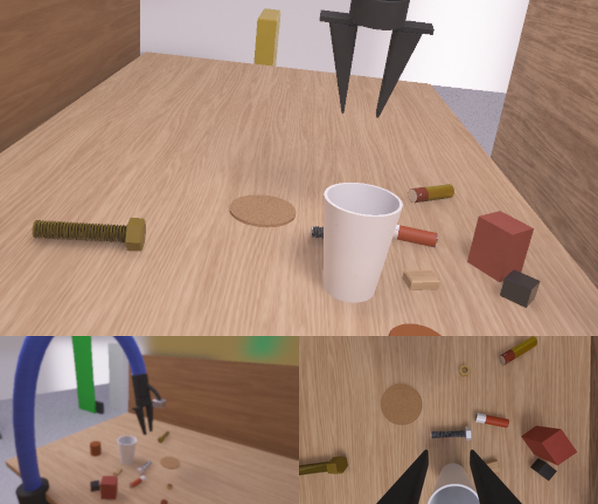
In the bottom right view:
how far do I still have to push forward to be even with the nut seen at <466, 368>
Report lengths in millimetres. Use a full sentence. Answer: Ignoring sideways offset, the nut seen at <466, 368> is ahead of the fingertips along the gripper's axis by 182 millimetres.
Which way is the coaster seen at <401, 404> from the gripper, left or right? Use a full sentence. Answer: Relative to the gripper, the coaster seen at <401, 404> is on the left.
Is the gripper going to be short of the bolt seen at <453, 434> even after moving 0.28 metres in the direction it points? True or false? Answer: False
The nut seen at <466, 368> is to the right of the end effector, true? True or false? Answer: True
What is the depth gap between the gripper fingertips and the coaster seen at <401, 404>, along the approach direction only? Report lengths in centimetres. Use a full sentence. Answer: The coaster seen at <401, 404> lies ahead of the gripper tips, along the gripper axis, by 16.8 centimetres.
